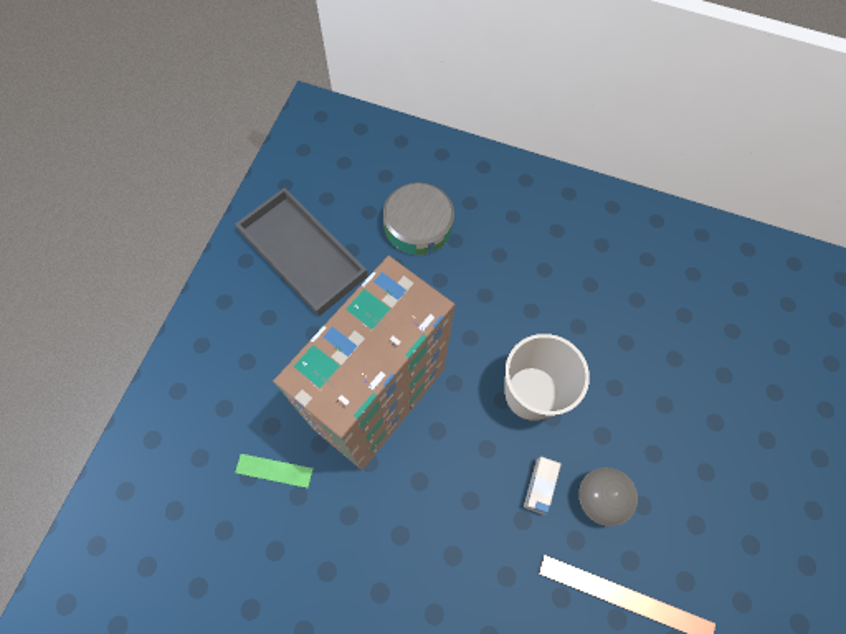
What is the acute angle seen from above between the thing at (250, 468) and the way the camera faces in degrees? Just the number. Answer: 81
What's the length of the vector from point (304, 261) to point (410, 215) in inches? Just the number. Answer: 5.5
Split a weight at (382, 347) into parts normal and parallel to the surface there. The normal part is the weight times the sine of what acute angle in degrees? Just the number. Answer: 90
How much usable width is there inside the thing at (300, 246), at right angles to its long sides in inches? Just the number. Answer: 2.7
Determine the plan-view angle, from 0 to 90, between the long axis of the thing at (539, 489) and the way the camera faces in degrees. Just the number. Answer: 17
